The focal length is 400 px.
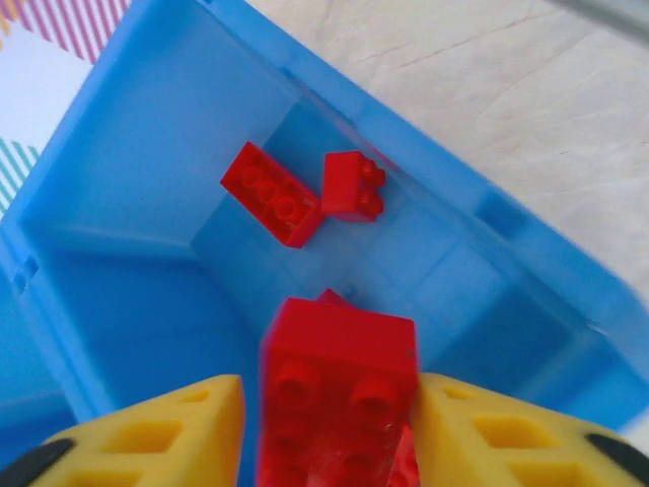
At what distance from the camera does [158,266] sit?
0.775 feet

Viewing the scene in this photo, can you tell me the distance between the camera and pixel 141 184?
22.0 cm

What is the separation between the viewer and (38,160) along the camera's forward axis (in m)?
0.186

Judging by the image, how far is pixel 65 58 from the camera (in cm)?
31.3

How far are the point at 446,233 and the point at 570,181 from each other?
6.2 cm

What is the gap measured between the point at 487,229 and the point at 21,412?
32.5cm

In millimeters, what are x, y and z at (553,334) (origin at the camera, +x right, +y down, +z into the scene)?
(107, 41, 181)

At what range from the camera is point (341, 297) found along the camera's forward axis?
228 millimetres

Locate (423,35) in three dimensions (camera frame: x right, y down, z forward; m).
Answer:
(0.059, -0.120, 0.226)

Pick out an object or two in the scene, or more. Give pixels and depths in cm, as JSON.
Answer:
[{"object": "red brick", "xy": [340, 397], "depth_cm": 8.8}]

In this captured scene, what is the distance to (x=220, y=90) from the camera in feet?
0.702

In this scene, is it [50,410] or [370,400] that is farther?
[50,410]

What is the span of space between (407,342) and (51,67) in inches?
14.08

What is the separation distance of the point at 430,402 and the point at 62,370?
0.154 meters

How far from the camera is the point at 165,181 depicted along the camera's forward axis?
23.0 cm

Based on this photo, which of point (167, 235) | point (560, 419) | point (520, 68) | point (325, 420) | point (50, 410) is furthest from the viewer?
point (50, 410)

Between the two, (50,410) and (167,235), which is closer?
(167,235)

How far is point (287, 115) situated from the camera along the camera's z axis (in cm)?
25.7
